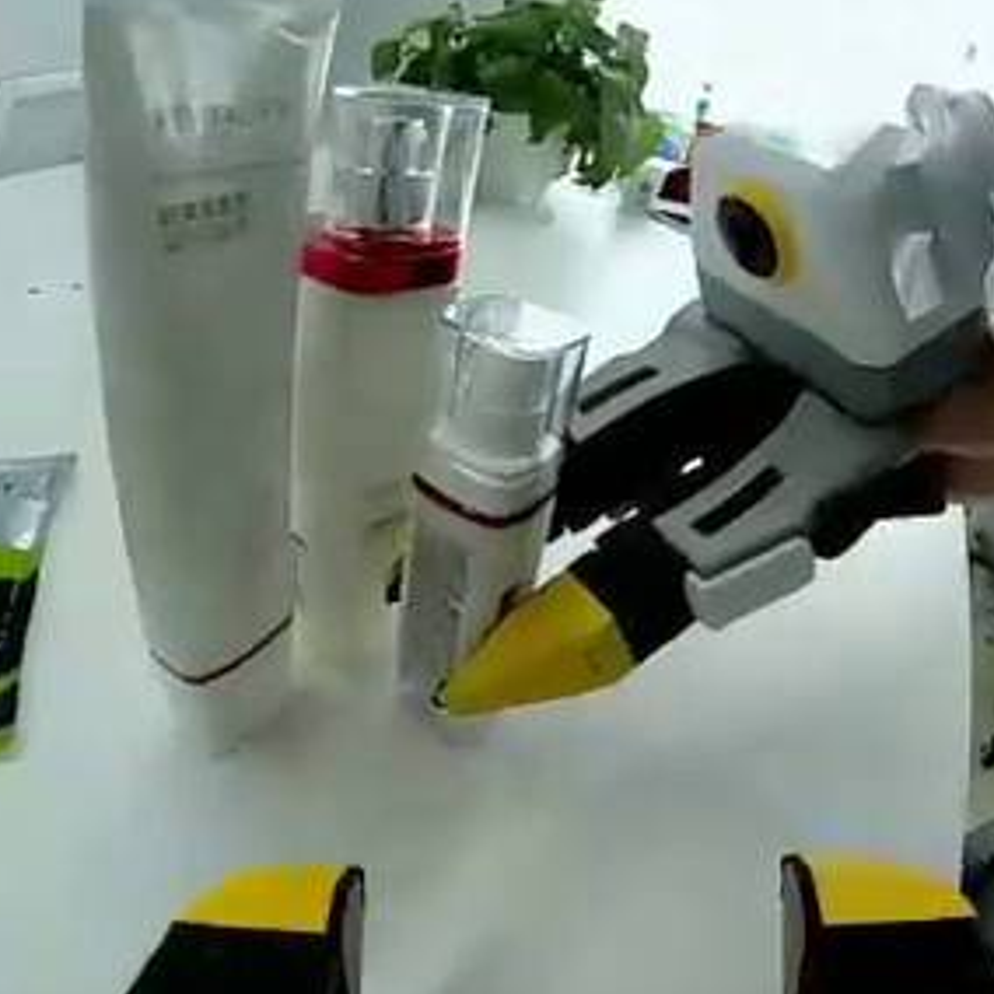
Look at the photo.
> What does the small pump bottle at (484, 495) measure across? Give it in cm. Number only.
3.1
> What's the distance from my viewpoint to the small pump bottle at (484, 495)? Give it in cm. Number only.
15.9
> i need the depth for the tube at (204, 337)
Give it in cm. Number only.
12.6
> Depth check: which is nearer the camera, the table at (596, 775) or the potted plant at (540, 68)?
table
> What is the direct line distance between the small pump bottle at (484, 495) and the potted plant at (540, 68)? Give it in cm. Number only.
81.1
